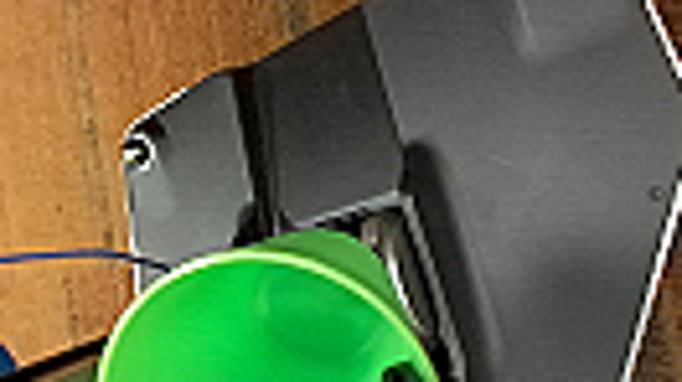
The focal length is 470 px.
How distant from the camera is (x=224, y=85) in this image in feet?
1.923

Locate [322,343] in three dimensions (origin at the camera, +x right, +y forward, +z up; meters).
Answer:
(-0.008, 0.198, -0.064)

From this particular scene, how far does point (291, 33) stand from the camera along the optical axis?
849 millimetres

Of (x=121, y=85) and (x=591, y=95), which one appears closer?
(x=591, y=95)

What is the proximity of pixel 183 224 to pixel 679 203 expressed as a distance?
52.6cm

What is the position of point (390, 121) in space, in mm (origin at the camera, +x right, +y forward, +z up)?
(52, 496, 75)

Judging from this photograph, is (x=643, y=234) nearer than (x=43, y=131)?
Yes

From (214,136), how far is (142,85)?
54.9cm

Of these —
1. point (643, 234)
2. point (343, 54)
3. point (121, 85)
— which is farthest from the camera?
point (121, 85)

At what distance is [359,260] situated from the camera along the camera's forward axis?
0.536 feet

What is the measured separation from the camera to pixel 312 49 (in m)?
0.572

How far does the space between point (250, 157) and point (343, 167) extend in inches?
4.79

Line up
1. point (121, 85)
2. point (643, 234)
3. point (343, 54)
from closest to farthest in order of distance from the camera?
1. point (643, 234)
2. point (343, 54)
3. point (121, 85)

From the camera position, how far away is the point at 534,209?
40.2 cm

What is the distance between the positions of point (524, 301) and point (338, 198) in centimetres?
21.6

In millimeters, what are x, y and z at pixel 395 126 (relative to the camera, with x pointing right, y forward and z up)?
(57, 492, 68)

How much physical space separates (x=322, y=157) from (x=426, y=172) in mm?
145

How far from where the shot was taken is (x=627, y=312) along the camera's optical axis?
0.370 metres

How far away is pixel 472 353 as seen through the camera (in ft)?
1.385

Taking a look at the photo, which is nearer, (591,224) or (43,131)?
(591,224)

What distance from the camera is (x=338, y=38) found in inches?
21.65

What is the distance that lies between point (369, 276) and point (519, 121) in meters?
0.306

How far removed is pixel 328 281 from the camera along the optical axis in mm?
190
